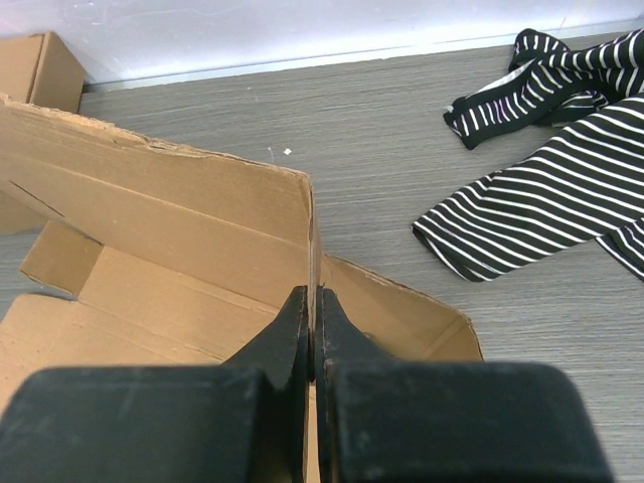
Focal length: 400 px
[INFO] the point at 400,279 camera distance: 34 cm.
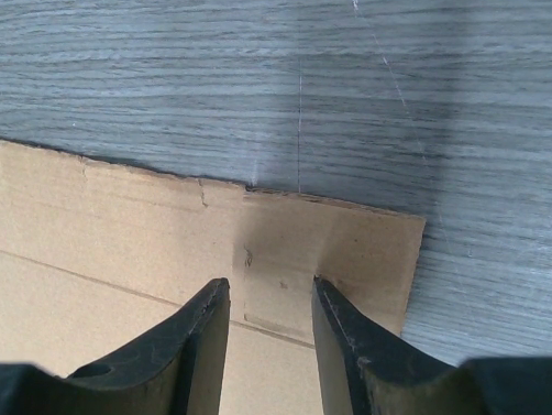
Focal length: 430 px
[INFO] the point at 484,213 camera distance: 12 cm.
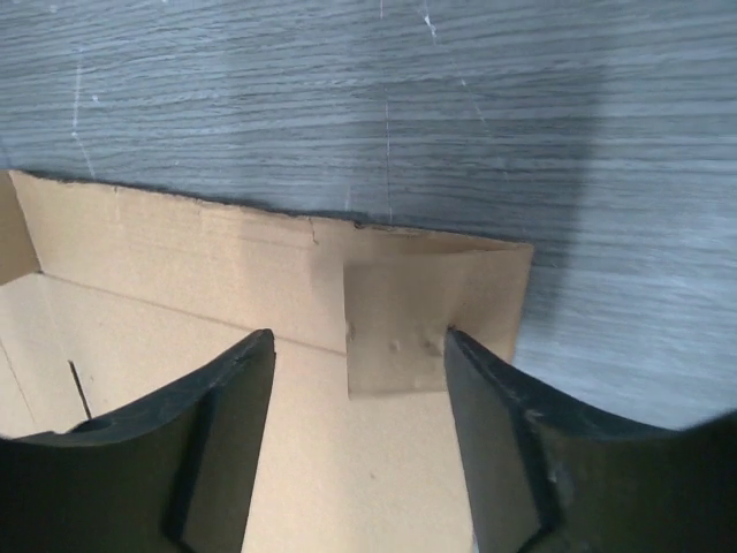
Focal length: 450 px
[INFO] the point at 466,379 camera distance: 11 cm.
